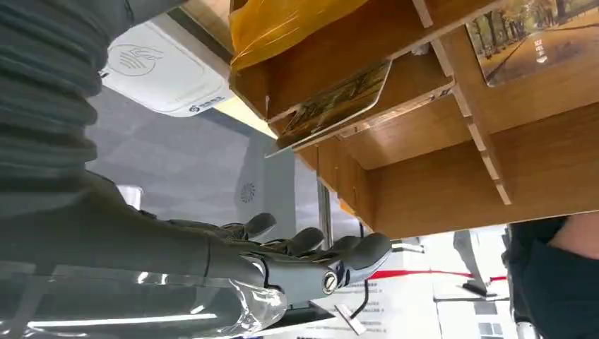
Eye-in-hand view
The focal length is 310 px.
Query: please estimate depth for the surface at (447, 202)
A. 12.1 centimetres B. 21.8 centimetres C. 6.7 centimetres
Result: B
Query: Need depth of the surface at (423, 80) from the camera.
A. 14.7 centimetres B. 9.0 centimetres
Result: A
Query: What depth would a depth sensor at the camera report for the surface at (492, 162)?
A. 34.8 centimetres B. 17.0 centimetres
Result: B
Query: Depth to the surface at (289, 320), please.
A. 52.2 centimetres B. 113.8 centimetres
Result: B
Query: As seen in the photo, which lies farther from the camera: the surface at (419, 289) or the surface at (414, 107)?
A. the surface at (414, 107) B. the surface at (419, 289)
Result: B
Query: Tell me the distance from the viewpoint to the surface at (383, 45).
A. 28.5 centimetres B. 14.0 centimetres
Result: B
